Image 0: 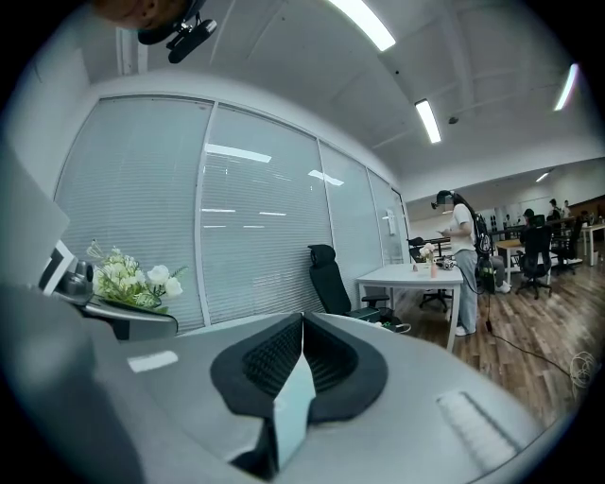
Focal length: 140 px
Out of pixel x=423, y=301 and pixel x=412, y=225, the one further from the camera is pixel x=412, y=225.
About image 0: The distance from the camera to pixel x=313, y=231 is 47 inches.
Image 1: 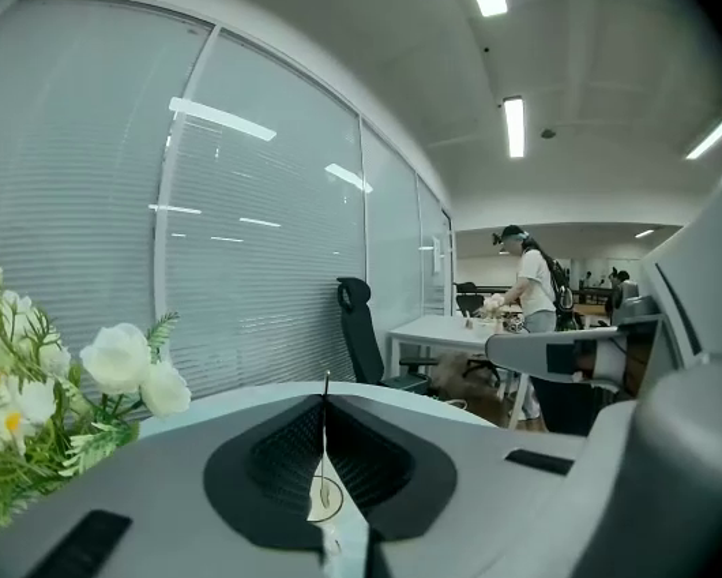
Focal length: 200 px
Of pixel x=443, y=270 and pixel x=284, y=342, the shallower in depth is pixel x=284, y=342.
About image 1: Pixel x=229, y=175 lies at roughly 24 inches from the camera.
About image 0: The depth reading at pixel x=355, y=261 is 60 inches.
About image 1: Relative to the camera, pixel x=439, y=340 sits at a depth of 53 inches.
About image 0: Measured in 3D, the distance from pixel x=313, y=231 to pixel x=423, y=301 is 87 inches.
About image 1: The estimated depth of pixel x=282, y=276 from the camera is 31 inches.
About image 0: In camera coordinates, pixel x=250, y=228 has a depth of 35 inches.
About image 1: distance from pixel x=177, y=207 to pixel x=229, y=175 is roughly 9 inches
